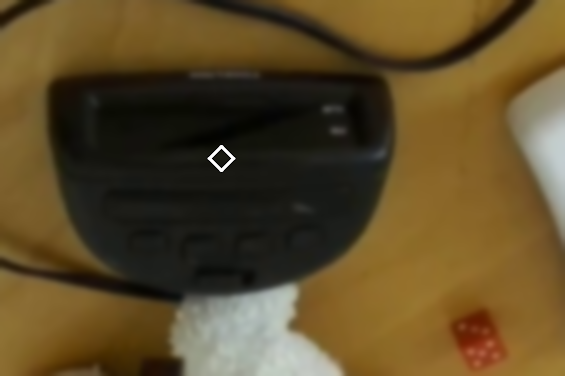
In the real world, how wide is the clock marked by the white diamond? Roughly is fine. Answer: 9 centimetres
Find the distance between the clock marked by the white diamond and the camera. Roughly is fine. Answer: Roughly 26 centimetres from the viewpoint.
